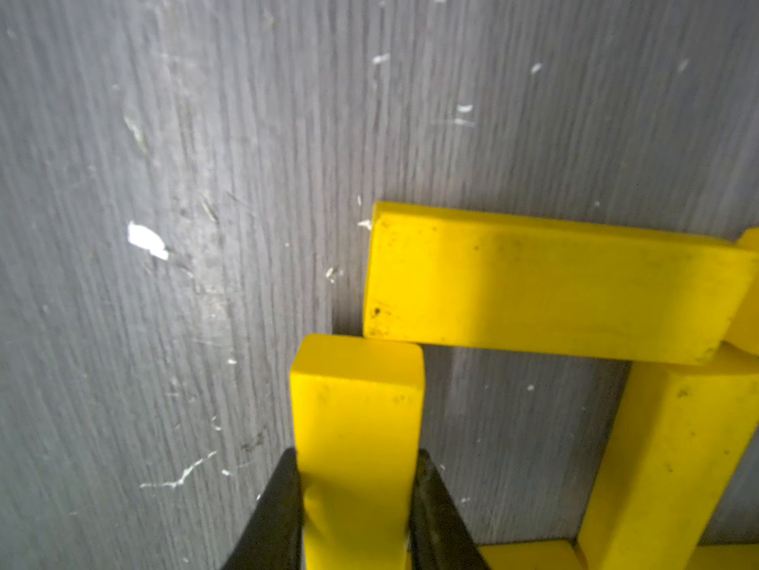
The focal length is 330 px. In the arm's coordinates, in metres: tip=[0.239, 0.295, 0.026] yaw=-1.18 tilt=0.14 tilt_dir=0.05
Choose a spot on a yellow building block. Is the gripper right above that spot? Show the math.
Yellow building block: pixel (475, 280)
Spot straight below the gripper: (374, 464)
Offset right in the picture ≈ 0.022 m
Offset up in the picture ≈ 0.054 m
Picture right, in the arm's axes = (cos(yaw), sin(yaw)) = (cos(-1.18), sin(-1.18)) = (0.381, -0.925)
Picture up, in the arm's axes = (-sin(yaw), cos(yaw)) = (0.925, 0.381)
Move = offset right × picture right + offset up × picture up = 0.022 × (0.381, -0.925) + 0.054 × (0.925, 0.381) = (0.058, 0.000) m
Goal = tip + move = (0.239, 0.295) + (0.058, 0.000) = (0.297, 0.295) m
Length of the move = √(0.058² + 0.000²) = 0.058 m
Lined up (within 0.02 m)? 0.058 ≥ 0.02, so no
